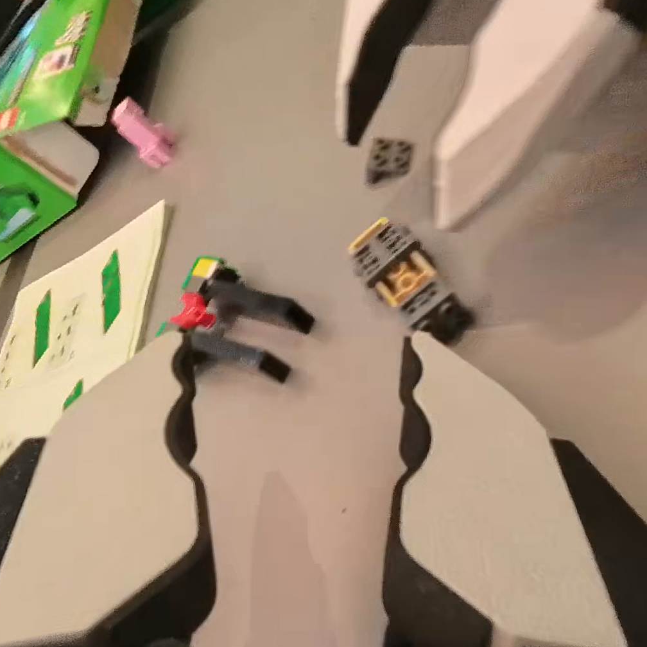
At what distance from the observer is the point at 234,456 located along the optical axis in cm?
19.3

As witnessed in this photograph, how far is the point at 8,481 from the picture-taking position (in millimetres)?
78

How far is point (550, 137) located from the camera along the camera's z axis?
123mm

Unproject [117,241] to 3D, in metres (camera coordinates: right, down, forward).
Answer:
(-0.136, -0.052, 0.339)

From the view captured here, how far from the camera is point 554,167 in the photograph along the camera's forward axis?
0.174m

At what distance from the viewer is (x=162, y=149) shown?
354 millimetres

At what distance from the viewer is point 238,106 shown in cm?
33.3

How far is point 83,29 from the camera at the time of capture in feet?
1.314

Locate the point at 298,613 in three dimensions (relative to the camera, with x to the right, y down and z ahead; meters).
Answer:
(-0.008, 0.087, 0.146)

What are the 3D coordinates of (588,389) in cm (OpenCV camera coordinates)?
(6.7, 1.8, 13.4)

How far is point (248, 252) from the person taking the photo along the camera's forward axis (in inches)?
9.90

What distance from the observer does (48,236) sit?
0.436m
